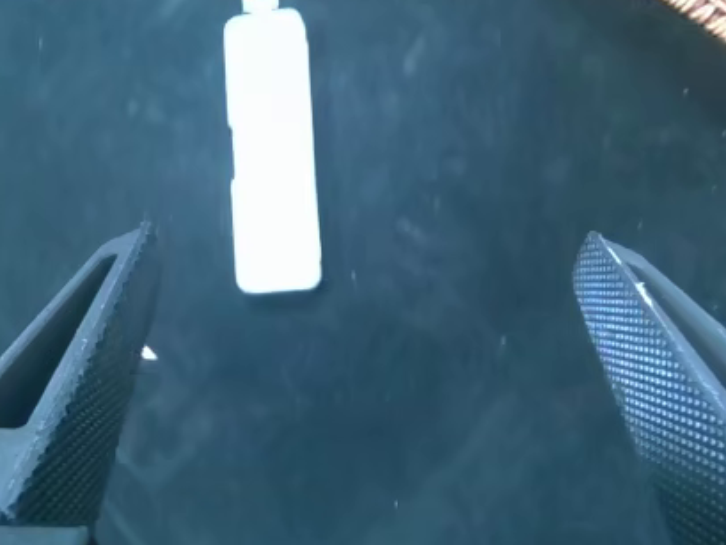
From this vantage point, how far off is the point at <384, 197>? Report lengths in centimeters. 25.6cm
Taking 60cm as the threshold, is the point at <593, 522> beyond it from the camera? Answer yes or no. no
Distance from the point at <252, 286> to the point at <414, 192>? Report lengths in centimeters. 8.2cm
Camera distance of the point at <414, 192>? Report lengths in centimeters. 25.5cm
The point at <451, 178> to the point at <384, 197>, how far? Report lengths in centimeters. 3.0cm
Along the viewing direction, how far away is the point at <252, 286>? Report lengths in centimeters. 25.4cm
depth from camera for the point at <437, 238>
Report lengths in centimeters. 25.2cm
